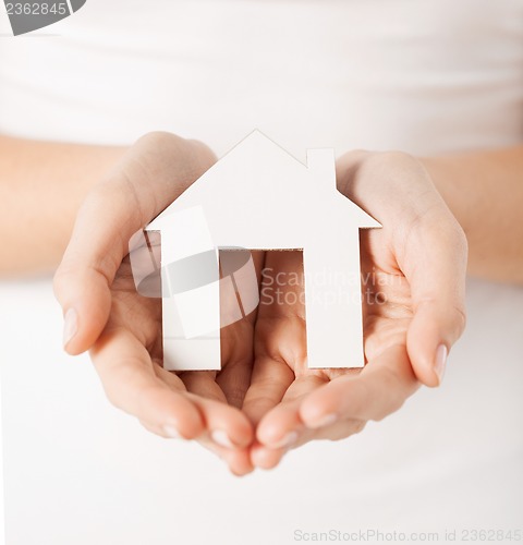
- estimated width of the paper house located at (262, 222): 10 centimeters
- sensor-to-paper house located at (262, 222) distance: 47 centimeters
